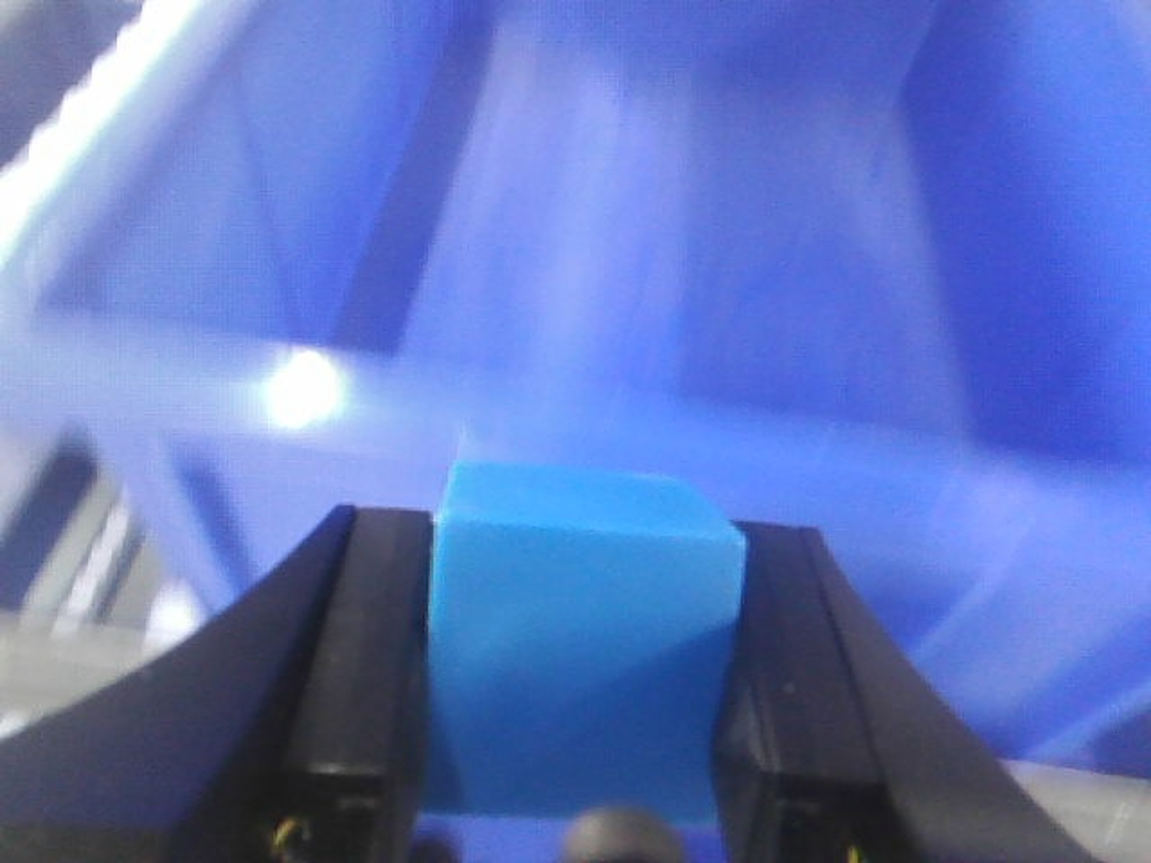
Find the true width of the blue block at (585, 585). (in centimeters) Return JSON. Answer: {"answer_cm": 3.3}
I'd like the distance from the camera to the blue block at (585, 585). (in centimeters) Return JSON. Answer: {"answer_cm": 9.7}
